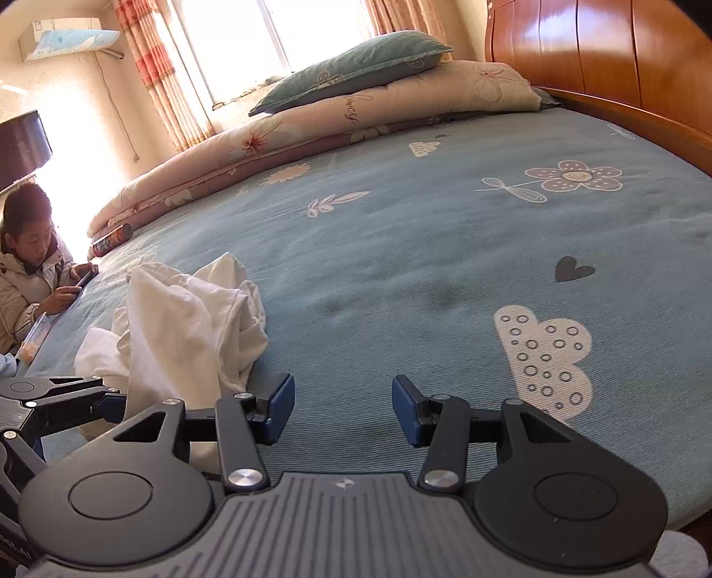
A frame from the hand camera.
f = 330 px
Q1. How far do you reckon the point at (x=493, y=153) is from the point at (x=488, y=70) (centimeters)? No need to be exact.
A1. roughly 54 cm

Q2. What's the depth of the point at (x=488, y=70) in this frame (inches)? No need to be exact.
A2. The depth is 31 in.

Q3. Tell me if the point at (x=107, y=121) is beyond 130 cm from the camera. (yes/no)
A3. yes

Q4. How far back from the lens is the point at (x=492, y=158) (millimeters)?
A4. Approximately 519 mm.

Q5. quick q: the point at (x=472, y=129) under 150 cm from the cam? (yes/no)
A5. yes

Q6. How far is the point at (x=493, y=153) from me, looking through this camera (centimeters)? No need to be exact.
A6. It's about 54 cm away.

